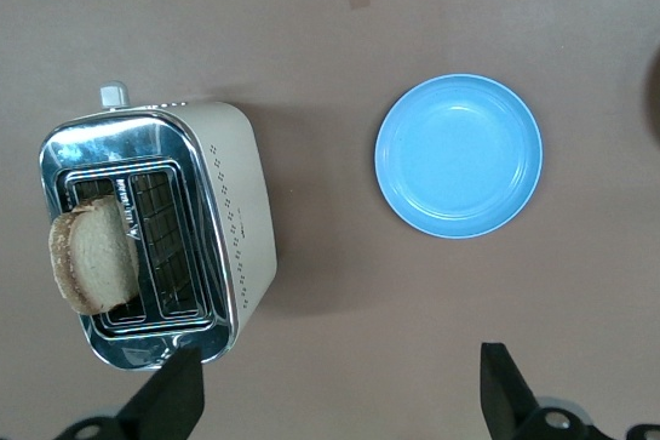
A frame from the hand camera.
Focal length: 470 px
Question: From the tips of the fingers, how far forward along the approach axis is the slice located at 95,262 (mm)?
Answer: The slice located at 95,262 is 239 mm ahead.

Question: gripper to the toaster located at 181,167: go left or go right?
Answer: Left, as far as I can tell.

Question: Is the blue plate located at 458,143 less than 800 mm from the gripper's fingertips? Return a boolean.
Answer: true

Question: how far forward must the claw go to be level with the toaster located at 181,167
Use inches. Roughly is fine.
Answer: That'd be 10 in.

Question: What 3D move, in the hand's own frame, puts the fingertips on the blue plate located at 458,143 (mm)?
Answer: Move the gripper 112 mm to the right, 65 mm up and 417 mm forward.

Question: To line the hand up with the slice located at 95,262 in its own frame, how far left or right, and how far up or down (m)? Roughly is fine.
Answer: The sideways and vertical offset from the gripper's axis to the slice located at 95,262 is 0.23 m to the left and 0.03 m down.

